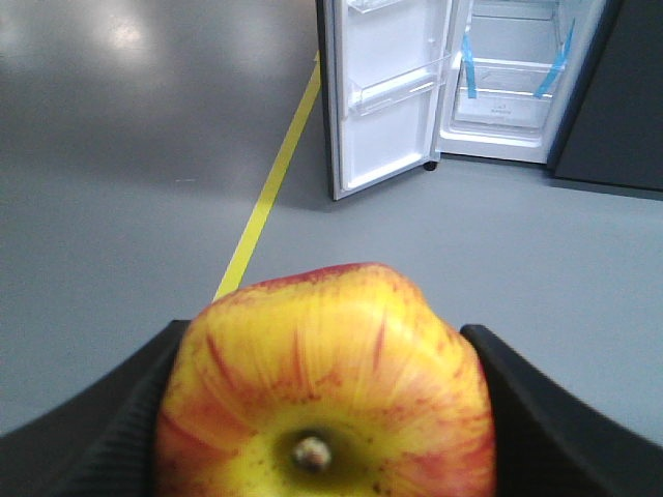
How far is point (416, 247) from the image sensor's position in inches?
59.98

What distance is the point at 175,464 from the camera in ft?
0.291

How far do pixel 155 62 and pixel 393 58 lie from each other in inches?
54.06

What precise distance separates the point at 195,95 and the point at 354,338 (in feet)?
7.108

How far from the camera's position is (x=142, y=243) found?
159.7 centimetres

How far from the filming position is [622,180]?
1.583 metres

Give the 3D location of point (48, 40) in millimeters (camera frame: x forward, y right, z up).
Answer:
(2434, -1335, 898)

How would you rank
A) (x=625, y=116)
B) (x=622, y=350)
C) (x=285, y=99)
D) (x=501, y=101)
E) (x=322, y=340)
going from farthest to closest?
(x=285, y=99)
(x=501, y=101)
(x=625, y=116)
(x=622, y=350)
(x=322, y=340)

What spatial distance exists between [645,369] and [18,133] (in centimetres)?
222.2

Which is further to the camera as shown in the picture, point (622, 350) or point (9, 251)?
point (9, 251)

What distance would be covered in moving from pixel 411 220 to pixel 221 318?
5.009 feet

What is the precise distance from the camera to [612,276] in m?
1.417

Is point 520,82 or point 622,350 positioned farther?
point 520,82

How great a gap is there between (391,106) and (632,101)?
642 mm

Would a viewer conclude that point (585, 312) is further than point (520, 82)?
No

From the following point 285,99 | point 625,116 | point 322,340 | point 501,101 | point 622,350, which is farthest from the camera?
point 285,99

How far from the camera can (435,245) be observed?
1.522 meters

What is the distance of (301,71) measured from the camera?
2166mm

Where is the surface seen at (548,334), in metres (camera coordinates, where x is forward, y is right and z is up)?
(1.317, 0.558, -0.269)

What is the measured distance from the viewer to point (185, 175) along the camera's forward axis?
179.1cm

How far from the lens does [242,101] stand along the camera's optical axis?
6.722 ft

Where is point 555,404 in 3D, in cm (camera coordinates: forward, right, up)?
(8.4, 3.7, -2.8)

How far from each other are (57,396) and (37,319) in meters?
0.260
